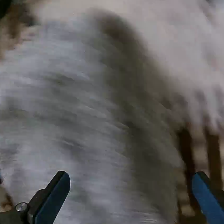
What's the distance from my viewpoint to the spot at pixel (188, 15)? Report lengths in centimetres.

11 cm.

Depth to the spot at pixel (164, 66), please. Report lengths in centimetres.

13 cm.

what is distance between the spot at pixel (164, 66) and the spot at pixel (188, 15)
Report lengths in centimetres.

5 cm.

